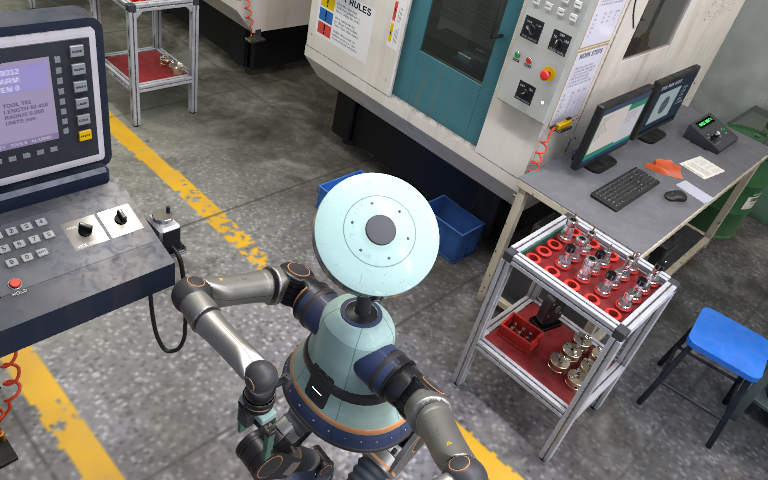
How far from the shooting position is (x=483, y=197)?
3.377 meters

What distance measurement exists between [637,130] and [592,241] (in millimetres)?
988

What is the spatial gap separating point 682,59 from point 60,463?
3.616m

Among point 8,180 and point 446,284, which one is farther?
point 446,284

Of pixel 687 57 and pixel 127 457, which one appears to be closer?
pixel 127 457

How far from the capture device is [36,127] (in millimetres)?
1431

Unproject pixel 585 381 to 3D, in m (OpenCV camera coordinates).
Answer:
(0.705, 0.495, 2.256)

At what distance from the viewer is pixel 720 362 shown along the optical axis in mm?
2589

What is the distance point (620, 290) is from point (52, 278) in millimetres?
1812

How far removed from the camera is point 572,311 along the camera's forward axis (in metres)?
2.951

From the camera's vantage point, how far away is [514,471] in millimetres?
2483

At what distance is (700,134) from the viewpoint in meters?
3.410

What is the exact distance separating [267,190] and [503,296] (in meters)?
1.417

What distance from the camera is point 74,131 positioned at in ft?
4.933

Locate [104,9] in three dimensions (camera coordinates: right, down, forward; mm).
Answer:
(-2169, -1788, 5002)

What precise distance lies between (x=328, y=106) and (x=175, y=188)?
56.67 inches

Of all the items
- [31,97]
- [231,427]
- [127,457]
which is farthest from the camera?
[231,427]

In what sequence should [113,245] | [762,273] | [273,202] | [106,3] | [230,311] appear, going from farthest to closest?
[106,3], [762,273], [273,202], [230,311], [113,245]

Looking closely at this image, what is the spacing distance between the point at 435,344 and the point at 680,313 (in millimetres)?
1460

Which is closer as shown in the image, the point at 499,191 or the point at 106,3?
the point at 499,191

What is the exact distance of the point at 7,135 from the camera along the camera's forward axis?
4.575 feet

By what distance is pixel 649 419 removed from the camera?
9.274 ft

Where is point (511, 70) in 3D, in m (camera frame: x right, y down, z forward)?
(0.543, -0.721, 2.744)
